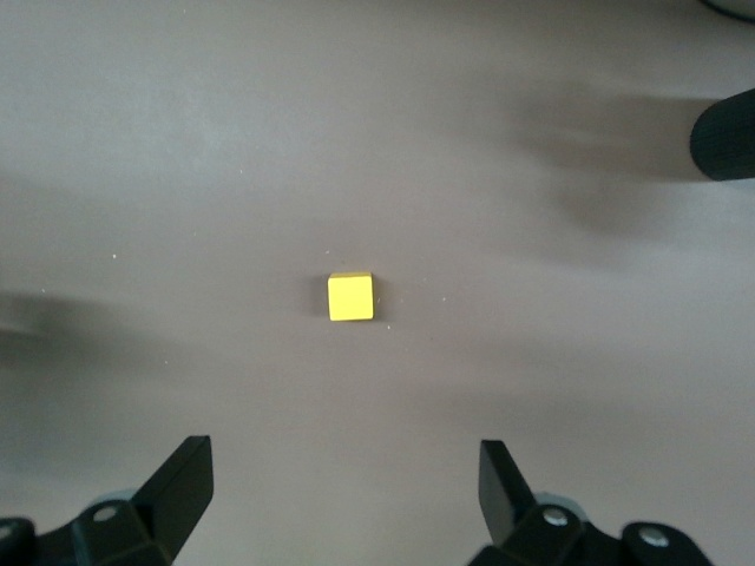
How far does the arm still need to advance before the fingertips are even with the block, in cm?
Close to 36 cm.

